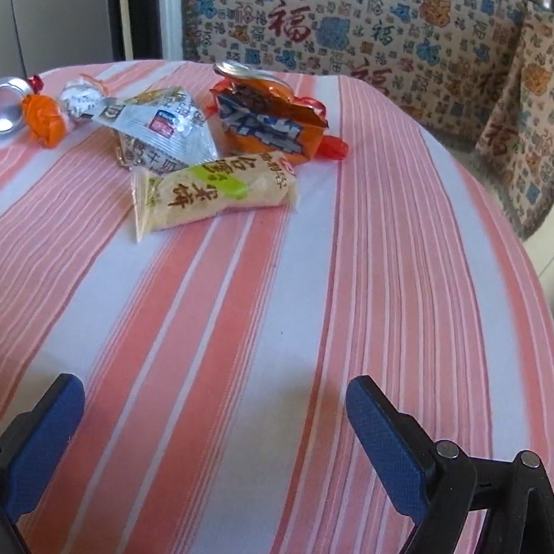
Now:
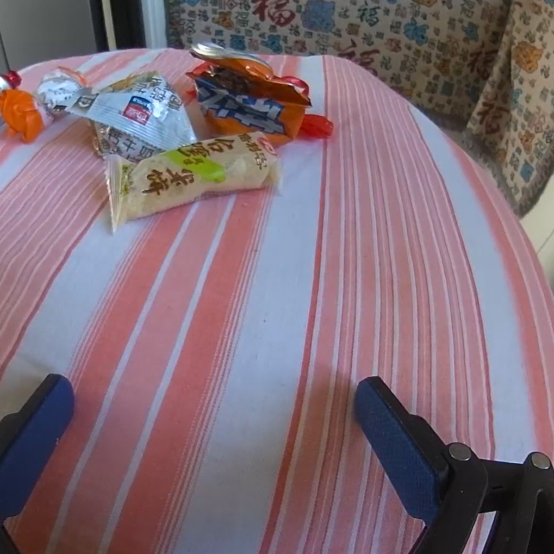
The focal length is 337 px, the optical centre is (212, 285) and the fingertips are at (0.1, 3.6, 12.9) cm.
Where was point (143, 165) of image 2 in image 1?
[170, 179]
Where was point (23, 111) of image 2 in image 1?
[46, 116]
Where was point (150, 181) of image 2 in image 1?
[176, 194]
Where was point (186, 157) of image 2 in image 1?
[211, 173]
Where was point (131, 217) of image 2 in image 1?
[155, 228]
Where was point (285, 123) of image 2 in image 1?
[303, 144]
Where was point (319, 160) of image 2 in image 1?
[334, 181]
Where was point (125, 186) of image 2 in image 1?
[151, 198]
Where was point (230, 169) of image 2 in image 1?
[251, 187]
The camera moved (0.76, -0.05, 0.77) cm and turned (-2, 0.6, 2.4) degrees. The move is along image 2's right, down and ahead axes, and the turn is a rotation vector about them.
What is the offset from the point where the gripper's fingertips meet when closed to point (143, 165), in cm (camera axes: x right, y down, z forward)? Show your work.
In image 1: (170, 179)
Lens distortion: too large to triangulate
Estimated depth: about 14.9 cm
Right of the camera: about -3.2 cm
Down from the camera: about -5.6 cm
Offset = (right, down, depth) - fingertips = (-3.2, -5.6, 14.9) - (0.1, 3.6, 12.9) = (-3.3, -9.2, 2.0) cm
If I closed now, would that point be between the fingertips? no
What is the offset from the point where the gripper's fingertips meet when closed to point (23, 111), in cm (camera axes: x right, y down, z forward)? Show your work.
In image 1: (46, 116)
Lens distortion: too large to triangulate
Estimated depth: about 20.3 cm
Right of the camera: about -14.5 cm
Down from the camera: about -13.3 cm
Offset = (right, down, depth) - fingertips = (-14.5, -13.3, 20.3) - (0.1, 3.6, 12.9) = (-14.6, -16.9, 7.4) cm
If I closed now, would that point be between the fingertips? no
